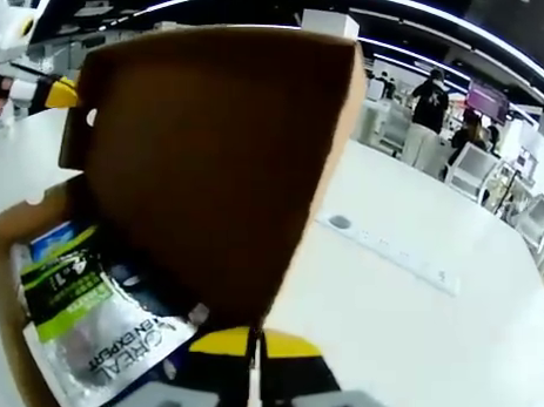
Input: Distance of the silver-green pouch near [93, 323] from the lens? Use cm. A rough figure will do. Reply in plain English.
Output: Relative to the camera, the silver-green pouch near [93, 323] sits at a depth of 12 centimeters.
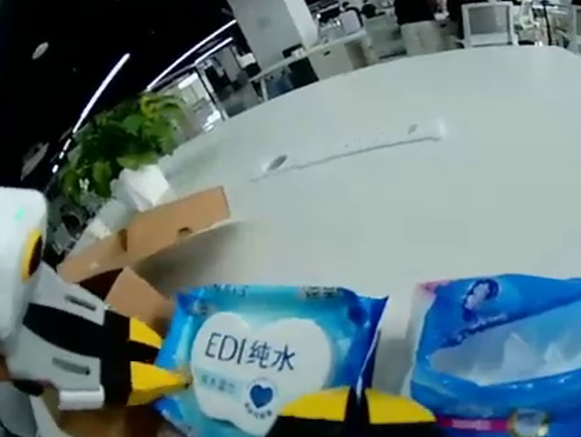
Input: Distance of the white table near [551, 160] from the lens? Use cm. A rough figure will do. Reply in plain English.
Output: Relative to the camera, the white table near [551, 160] sits at a depth of 19 centimeters.
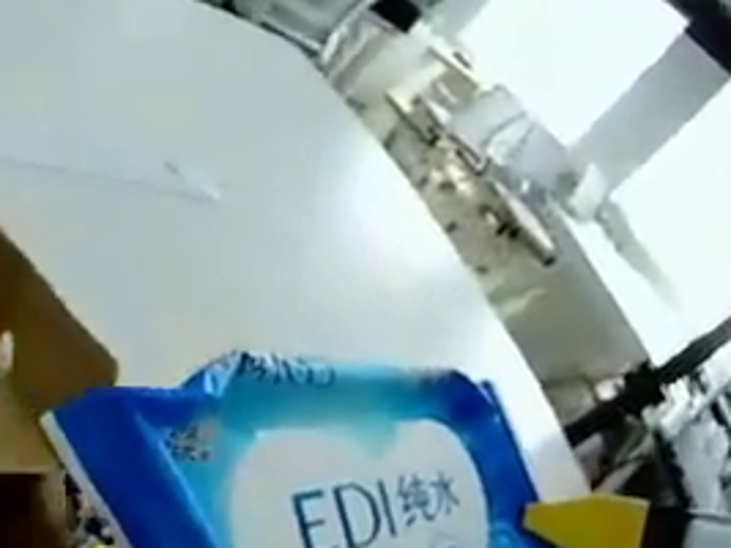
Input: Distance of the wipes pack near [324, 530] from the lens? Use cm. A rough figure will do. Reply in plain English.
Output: Relative to the camera, the wipes pack near [324, 530] sits at a depth of 13 centimeters.
